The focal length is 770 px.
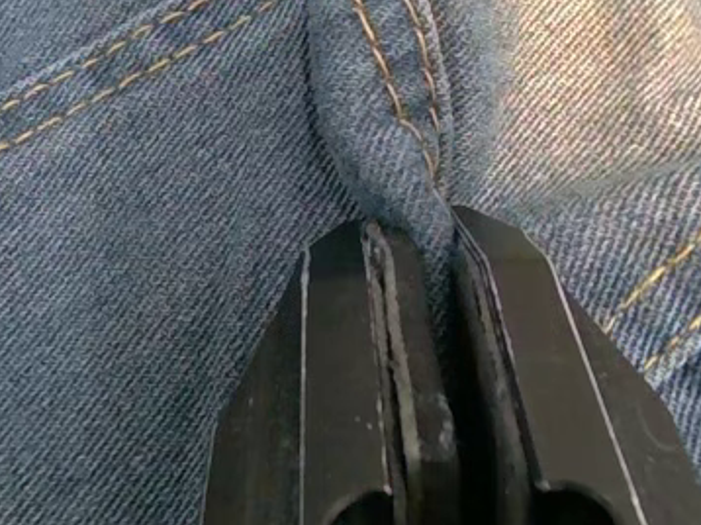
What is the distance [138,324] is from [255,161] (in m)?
0.026

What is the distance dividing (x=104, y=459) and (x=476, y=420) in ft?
0.166

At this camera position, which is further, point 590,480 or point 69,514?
point 69,514

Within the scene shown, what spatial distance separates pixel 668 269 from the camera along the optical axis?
88 millimetres

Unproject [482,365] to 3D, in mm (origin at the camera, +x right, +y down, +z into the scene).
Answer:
(12, 9, 70)

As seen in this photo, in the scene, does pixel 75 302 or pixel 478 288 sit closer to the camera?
pixel 478 288

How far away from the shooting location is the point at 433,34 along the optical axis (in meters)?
0.093

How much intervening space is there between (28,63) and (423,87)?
0.187 ft

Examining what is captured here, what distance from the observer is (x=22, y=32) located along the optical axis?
0.108 meters

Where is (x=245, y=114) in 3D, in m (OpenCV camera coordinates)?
(-0.014, -0.020, 0.104)

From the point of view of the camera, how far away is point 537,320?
7.1 cm

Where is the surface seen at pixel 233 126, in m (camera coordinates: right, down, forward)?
(-0.016, -0.019, 0.104)

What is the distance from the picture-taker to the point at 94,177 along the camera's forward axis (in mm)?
104

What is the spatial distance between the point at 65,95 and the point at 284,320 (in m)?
0.056

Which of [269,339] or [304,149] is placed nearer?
[269,339]

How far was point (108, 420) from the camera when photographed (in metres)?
0.098

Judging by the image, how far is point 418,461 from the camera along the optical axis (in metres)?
0.063

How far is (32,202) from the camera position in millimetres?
104

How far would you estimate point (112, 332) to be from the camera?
10.1cm
